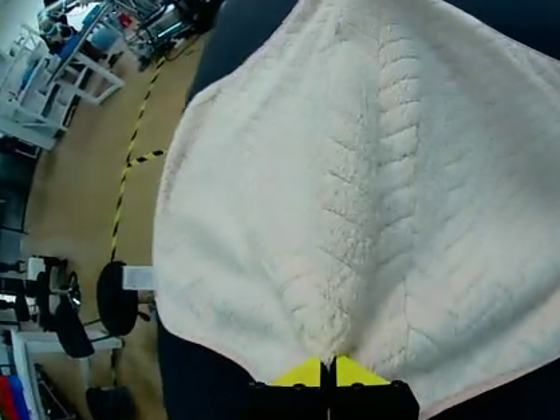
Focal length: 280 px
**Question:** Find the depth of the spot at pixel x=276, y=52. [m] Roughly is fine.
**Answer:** about 0.27 metres

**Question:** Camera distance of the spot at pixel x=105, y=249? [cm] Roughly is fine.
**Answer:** about 168 centimetres

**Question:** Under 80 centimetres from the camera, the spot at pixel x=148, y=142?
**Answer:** no

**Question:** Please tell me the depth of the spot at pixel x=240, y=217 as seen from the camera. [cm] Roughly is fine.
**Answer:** about 23 centimetres

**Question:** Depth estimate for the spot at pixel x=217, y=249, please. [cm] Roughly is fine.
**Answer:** about 24 centimetres

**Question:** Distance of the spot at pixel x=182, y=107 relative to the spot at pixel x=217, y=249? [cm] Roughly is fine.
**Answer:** about 165 centimetres

